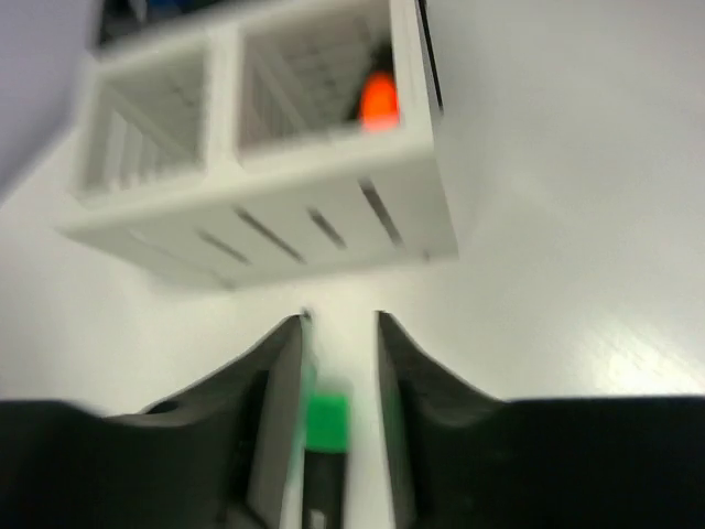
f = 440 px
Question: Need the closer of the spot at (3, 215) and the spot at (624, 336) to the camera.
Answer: the spot at (624, 336)

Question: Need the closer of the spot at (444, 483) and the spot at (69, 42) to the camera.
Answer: the spot at (444, 483)

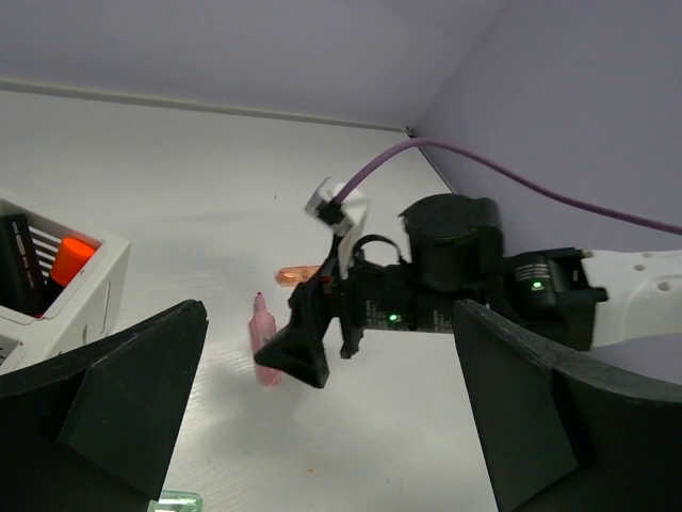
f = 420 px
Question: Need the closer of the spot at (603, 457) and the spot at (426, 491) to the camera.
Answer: the spot at (603, 457)

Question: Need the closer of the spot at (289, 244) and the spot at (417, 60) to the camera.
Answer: the spot at (289, 244)

